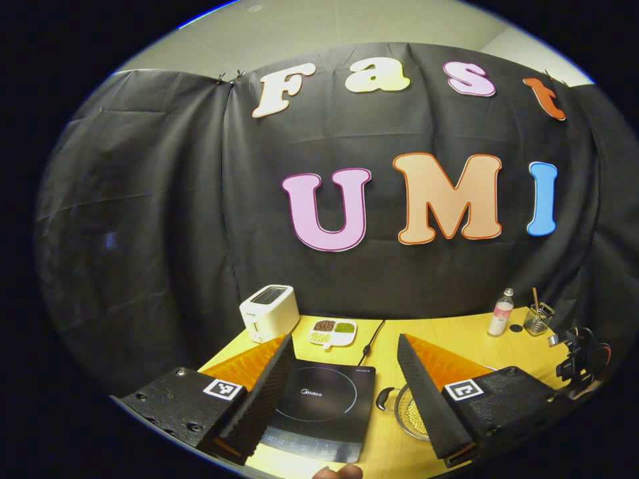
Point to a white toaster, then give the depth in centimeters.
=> (268, 312), 57.6 centimeters
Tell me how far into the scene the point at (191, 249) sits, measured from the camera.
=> ~72.5 centimeters.
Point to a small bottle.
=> (500, 315)
